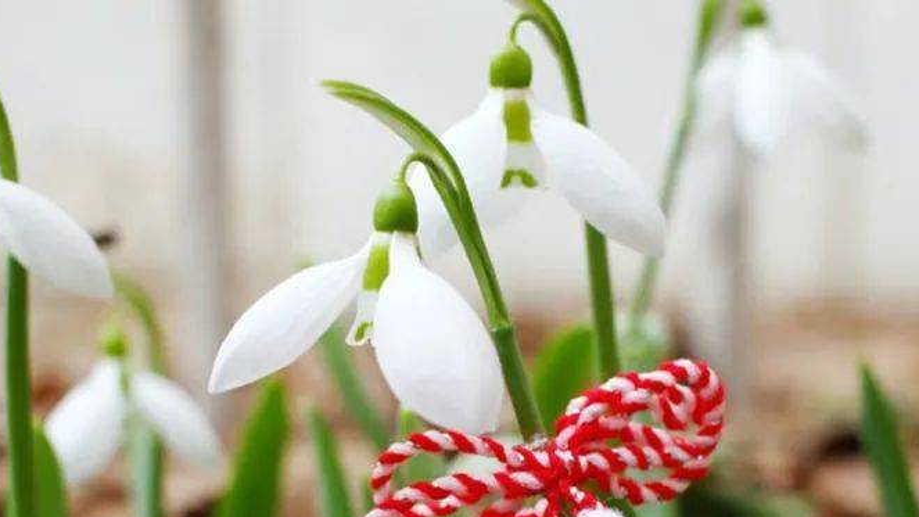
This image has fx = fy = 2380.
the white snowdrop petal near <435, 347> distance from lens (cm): 26
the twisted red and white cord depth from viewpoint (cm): 27
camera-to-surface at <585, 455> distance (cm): 27
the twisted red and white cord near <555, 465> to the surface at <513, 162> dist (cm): 5
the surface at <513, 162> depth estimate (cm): 30
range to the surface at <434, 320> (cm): 26
